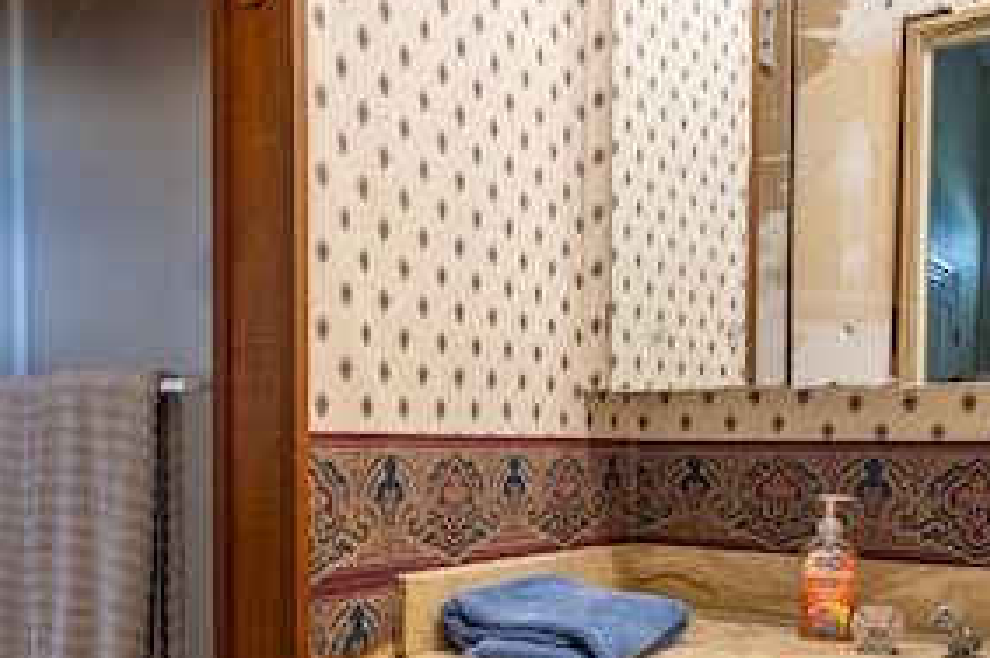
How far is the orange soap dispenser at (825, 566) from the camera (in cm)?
132.5
